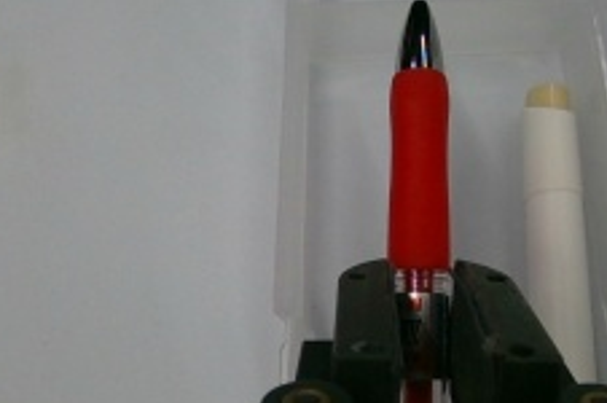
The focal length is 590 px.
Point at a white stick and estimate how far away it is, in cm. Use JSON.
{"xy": [557, 218], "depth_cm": 12.3}
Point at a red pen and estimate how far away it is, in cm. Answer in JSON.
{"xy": [417, 167], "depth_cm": 9.5}
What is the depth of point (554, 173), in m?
0.126
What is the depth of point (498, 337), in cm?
7.3
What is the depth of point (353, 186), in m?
0.143
